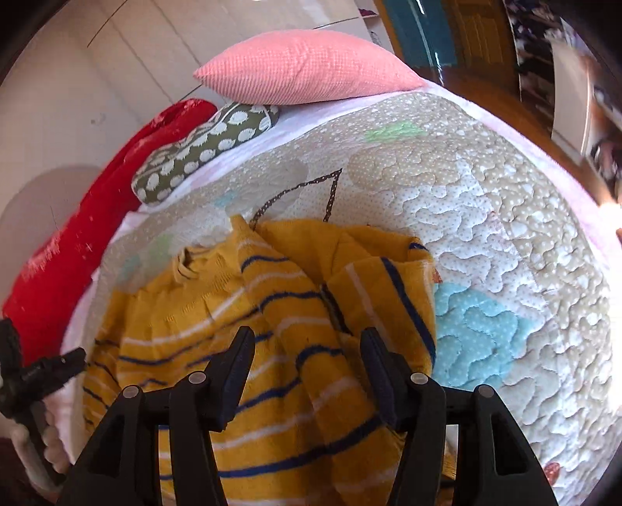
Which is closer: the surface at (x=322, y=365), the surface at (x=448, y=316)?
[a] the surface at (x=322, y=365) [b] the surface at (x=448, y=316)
[a] the surface at (x=322, y=365)
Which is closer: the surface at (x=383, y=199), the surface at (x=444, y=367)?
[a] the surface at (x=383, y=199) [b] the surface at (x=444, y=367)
[b] the surface at (x=444, y=367)
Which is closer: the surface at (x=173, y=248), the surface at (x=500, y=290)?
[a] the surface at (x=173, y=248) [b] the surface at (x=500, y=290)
[b] the surface at (x=500, y=290)
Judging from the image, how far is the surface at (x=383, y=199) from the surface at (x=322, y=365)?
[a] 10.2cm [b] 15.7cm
[b] 15.7cm
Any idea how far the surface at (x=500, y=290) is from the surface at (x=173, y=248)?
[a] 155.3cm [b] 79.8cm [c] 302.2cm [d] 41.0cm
[d] 41.0cm
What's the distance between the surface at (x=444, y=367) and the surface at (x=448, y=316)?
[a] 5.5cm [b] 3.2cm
[b] 3.2cm
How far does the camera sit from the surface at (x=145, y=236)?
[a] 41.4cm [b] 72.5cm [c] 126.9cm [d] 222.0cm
[a] 41.4cm
